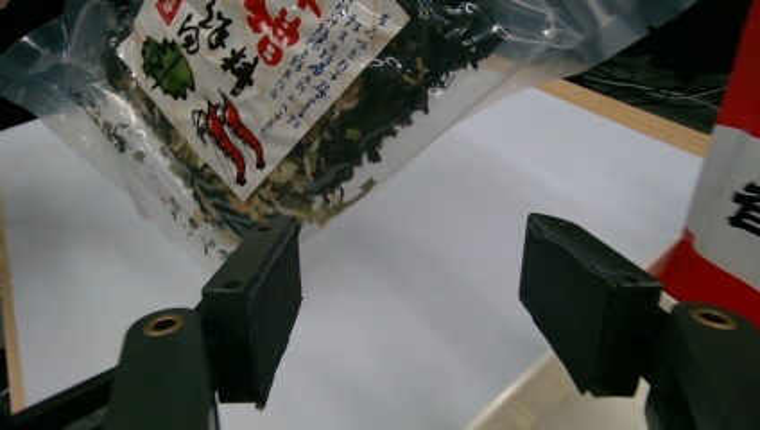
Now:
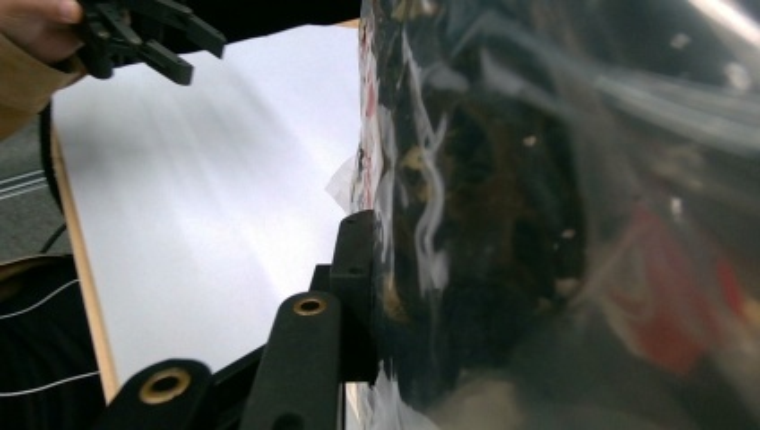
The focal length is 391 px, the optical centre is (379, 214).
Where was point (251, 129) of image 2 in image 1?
hidden
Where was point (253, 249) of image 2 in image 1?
hidden
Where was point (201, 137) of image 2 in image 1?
hidden
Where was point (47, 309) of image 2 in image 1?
out of view
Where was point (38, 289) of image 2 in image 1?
out of view
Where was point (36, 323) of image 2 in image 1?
out of view
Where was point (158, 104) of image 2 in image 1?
hidden
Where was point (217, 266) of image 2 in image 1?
hidden
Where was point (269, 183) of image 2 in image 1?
hidden
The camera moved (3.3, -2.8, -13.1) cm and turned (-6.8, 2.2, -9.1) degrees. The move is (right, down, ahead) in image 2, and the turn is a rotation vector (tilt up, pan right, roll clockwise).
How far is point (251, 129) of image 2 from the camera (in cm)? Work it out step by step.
Match in image 1: hidden, so can't triangulate
Depth ≈ 50.5 cm
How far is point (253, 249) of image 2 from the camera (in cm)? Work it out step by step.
Match in image 1: hidden, so can't triangulate
Depth ≈ 39.9 cm
